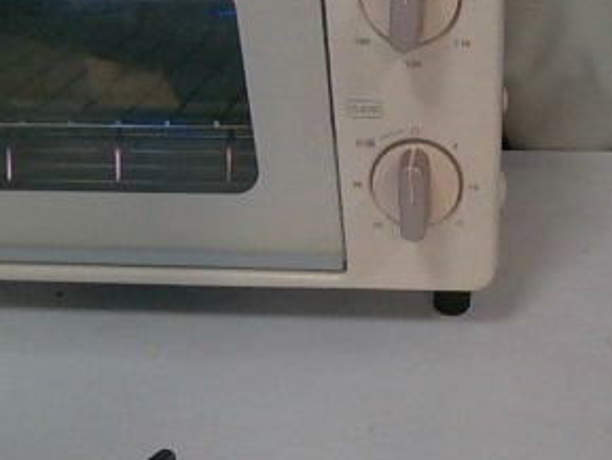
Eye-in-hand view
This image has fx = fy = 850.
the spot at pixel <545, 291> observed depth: 40.3 cm
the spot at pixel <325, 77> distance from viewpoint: 32.2 cm
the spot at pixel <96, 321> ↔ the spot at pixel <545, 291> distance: 21.4 cm
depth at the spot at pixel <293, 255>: 36.4 cm
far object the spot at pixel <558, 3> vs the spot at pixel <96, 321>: the spot at pixel <558, 3>
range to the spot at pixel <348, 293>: 41.3 cm
